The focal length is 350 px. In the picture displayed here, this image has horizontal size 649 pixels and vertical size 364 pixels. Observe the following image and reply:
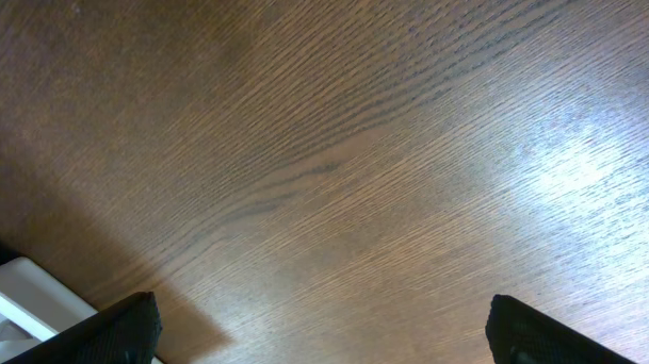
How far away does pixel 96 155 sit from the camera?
0.225 metres

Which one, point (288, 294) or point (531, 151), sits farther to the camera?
point (288, 294)

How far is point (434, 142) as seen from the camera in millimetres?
206

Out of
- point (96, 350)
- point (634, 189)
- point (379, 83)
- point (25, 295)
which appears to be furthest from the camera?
point (25, 295)

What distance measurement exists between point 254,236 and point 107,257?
12.4 cm

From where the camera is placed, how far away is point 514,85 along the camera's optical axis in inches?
7.37

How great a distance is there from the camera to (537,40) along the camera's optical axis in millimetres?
176

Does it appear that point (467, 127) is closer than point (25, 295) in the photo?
Yes

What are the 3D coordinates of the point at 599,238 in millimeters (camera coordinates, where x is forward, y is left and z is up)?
(230, -183, -38)

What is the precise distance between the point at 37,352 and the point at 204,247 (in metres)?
0.201

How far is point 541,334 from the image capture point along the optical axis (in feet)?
0.238

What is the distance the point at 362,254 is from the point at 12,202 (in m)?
0.260

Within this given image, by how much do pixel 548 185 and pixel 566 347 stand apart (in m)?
0.177

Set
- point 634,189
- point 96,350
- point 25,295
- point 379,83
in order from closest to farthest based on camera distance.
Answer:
point 96,350 < point 379,83 < point 634,189 < point 25,295

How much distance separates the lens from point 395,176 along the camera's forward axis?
0.714 feet

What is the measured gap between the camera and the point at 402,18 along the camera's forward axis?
175 millimetres

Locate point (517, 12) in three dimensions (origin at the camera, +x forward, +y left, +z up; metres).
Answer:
(0.171, -0.095, 0.084)

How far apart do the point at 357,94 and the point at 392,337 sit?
208 mm

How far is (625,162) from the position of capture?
0.668ft

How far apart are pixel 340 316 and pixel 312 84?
188 mm

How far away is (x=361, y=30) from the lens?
179 millimetres

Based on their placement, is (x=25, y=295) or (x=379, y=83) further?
(x=25, y=295)

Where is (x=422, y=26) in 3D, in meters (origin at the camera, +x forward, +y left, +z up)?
(0.176, -0.050, 0.080)
